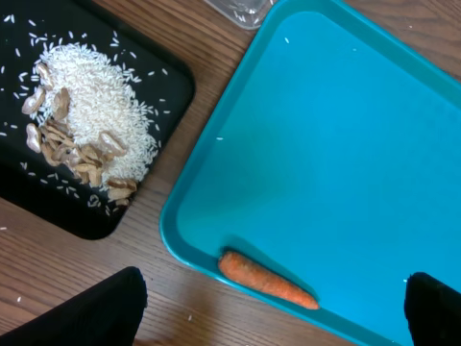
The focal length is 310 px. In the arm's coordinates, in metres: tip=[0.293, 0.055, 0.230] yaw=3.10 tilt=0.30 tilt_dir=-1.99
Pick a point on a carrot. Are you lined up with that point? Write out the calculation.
Carrot: pixel (240, 269)
Spot straight below the gripper: (250, 166)
Offset right in the image ≈ -0.012 m
Offset up in the image ≈ -0.101 m
Image right, in the arm's axes = (cos(yaw), sin(yaw)) = (cos(3.10), sin(3.10)) = (-0.999, 0.042)
Image up, in the arm's axes = (-sin(yaw), cos(yaw)) = (-0.042, -0.999)
Move = offset right * image right + offset up * image up = -0.012 * (-0.999, 0.042) + (-0.101) * (-0.042, -0.999) = (0.016, 0.100) m
Goal = tip + move = (0.293, 0.055) + (0.016, 0.100) = (0.309, 0.155) m
Distance to move = sqrt(0.016^2 + 0.100^2) = 0.101 m
Lined up (within 0.02 m)? 0.101 >= 0.02, so no
